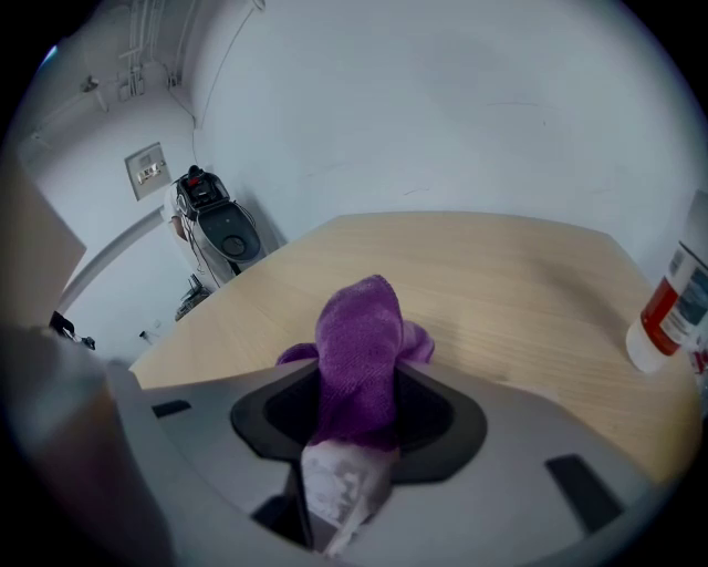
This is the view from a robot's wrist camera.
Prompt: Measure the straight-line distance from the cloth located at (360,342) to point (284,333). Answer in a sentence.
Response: I get 0.185 meters.

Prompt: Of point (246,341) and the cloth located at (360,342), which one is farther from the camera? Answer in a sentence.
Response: Point (246,341) is further.

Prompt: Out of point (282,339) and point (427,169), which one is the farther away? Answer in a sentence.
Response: Point (427,169) lies farther out.

